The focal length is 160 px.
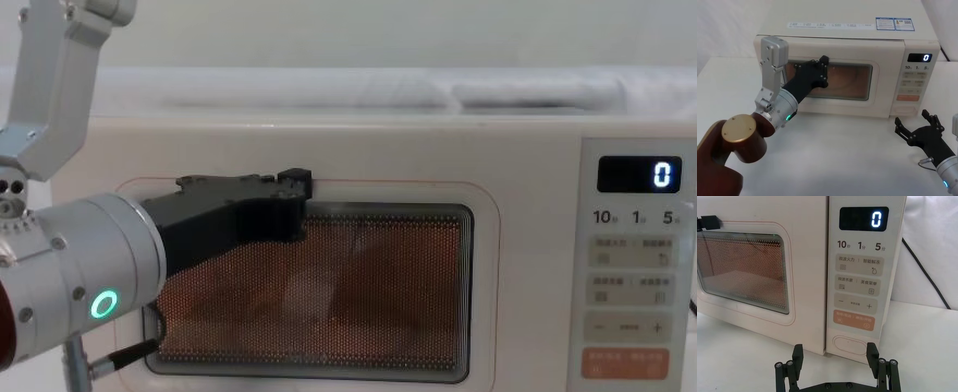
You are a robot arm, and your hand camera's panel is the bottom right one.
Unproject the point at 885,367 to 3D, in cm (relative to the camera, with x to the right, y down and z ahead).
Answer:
(5.2, 6.5, 14.2)

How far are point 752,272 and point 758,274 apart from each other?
0.012 meters

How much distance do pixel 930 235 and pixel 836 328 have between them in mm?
347

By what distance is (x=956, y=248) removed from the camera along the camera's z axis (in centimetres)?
38.3

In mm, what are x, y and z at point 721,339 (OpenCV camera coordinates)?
(-209, 89, 316)

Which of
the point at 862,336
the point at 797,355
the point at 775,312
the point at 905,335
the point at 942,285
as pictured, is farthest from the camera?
the point at 942,285

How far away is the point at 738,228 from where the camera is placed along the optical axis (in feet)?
0.792

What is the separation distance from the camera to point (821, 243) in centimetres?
20.2

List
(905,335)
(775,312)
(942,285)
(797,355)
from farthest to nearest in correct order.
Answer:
(942,285) > (905,335) > (775,312) > (797,355)

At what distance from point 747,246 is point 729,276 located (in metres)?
0.082

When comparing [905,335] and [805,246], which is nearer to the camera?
[805,246]

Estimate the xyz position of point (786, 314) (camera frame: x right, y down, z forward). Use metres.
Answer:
(-0.071, 0.033, 0.278)

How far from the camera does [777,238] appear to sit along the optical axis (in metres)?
0.225

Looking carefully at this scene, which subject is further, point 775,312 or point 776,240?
point 775,312

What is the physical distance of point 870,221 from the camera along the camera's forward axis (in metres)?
0.172

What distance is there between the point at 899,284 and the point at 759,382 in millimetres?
431

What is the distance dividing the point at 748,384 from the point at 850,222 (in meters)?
0.260

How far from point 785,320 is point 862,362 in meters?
0.147

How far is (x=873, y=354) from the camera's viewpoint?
0.511 ft

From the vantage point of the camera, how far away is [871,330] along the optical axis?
0.223m

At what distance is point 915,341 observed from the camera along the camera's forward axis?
32.5cm

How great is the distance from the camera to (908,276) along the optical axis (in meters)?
0.458

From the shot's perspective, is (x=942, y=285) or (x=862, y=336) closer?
(x=862, y=336)
